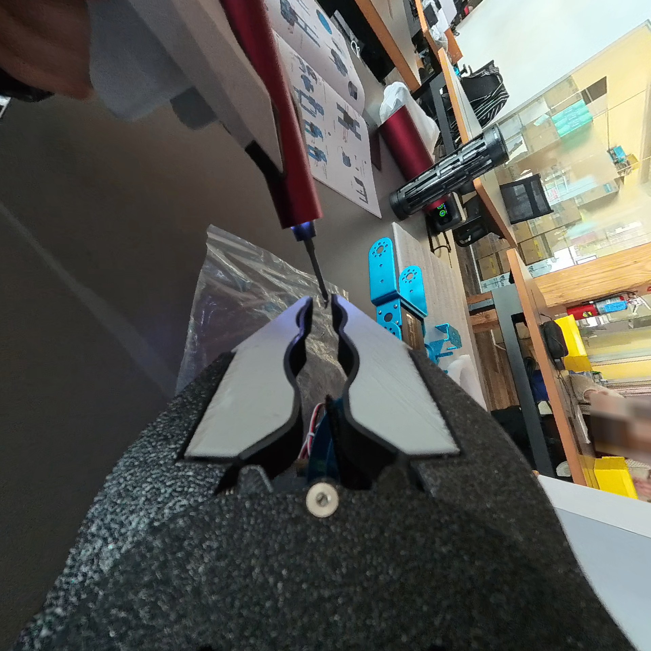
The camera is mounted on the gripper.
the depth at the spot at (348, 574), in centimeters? 4.3 centimeters
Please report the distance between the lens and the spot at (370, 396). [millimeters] 78 millimeters
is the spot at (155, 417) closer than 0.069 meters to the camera no
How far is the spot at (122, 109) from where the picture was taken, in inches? 4.2 inches
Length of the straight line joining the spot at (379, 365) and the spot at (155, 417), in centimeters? 14.8 centimeters
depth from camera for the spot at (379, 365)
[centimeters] 8.9 centimeters
